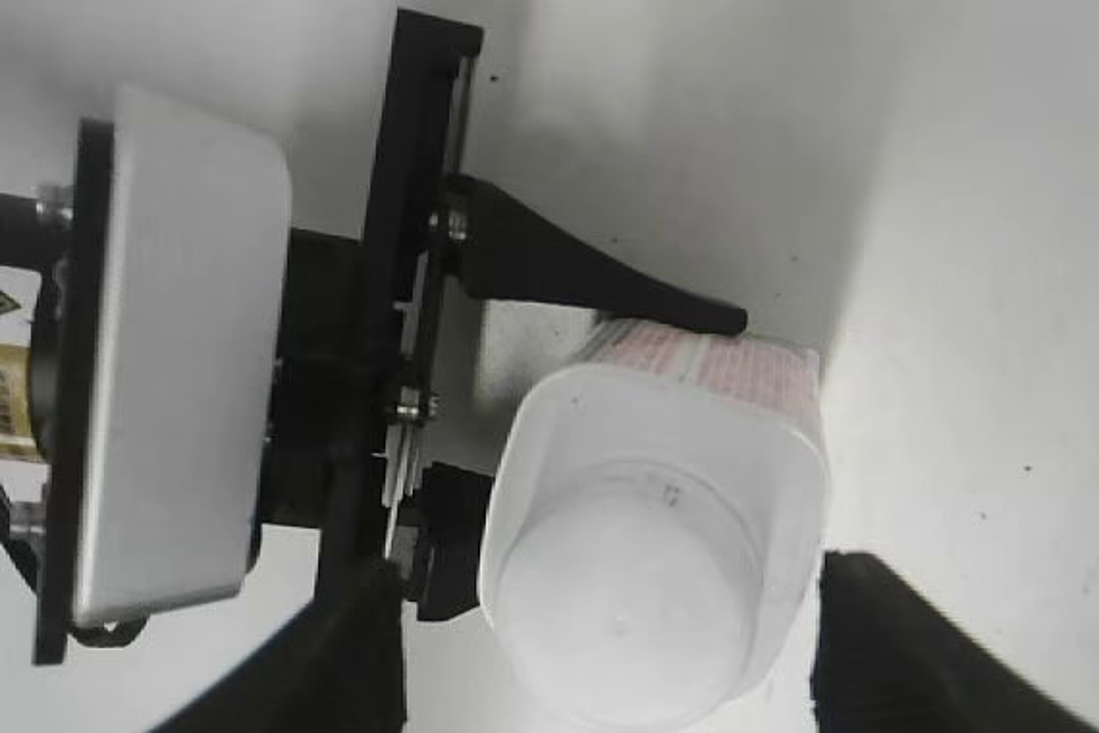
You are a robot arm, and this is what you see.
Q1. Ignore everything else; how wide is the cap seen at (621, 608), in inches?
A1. 1.4

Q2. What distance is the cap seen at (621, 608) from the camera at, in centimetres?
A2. 13.5

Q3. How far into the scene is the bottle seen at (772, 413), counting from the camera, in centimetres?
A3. 15.8

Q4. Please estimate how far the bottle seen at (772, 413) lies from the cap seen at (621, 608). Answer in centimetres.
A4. 4.4

